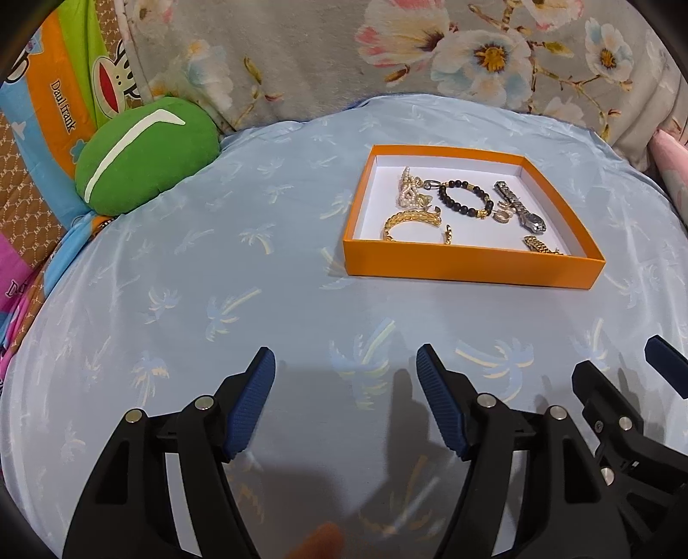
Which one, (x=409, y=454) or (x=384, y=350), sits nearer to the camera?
(x=409, y=454)

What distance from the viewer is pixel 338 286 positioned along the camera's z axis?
185 millimetres

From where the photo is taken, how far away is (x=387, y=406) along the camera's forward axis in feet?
0.401

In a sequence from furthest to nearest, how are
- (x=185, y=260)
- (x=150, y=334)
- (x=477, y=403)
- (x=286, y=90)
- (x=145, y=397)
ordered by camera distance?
1. (x=286, y=90)
2. (x=185, y=260)
3. (x=150, y=334)
4. (x=145, y=397)
5. (x=477, y=403)

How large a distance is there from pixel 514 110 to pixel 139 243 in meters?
0.727

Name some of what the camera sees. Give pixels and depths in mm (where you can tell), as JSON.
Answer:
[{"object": "floral quilt", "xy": [430, 51]}, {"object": "orange box", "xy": [473, 273], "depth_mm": 165}, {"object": "gold bracelet", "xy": [412, 216]}, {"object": "silver watch", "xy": [520, 211], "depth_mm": 219}, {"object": "green cushion", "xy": [146, 155], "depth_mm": 376}, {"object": "black bead bracelet", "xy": [464, 198]}]

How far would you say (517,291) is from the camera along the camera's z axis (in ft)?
0.524

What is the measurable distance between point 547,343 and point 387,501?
131 mm

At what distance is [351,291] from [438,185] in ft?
0.560

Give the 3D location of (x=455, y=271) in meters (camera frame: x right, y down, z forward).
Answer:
(0.075, -0.005, 0.167)

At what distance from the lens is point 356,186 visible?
0.290m

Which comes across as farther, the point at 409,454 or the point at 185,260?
the point at 185,260

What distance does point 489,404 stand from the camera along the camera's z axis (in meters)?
0.069

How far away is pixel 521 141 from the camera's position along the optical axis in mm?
327

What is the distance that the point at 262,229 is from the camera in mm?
251

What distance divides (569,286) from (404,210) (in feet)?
0.544

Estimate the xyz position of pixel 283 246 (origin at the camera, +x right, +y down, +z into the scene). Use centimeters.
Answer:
(-5.3, -2.9, 22.6)

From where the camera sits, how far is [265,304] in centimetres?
18.1
